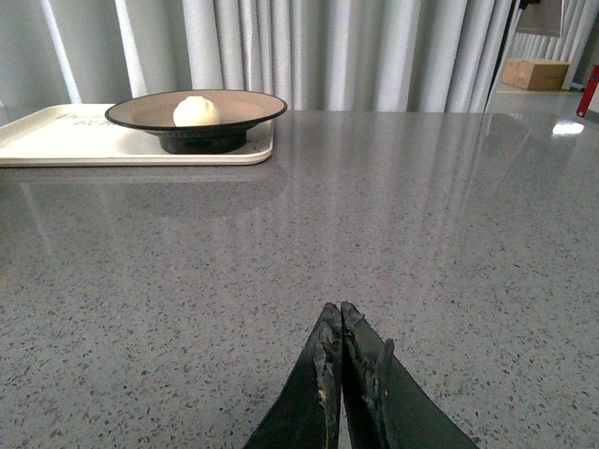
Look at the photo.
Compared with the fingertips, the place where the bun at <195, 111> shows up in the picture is higher.
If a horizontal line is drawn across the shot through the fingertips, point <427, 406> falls below it.
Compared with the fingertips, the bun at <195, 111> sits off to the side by 13.6 centimetres to the left.
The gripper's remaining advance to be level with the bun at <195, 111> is 38.3 centimetres.
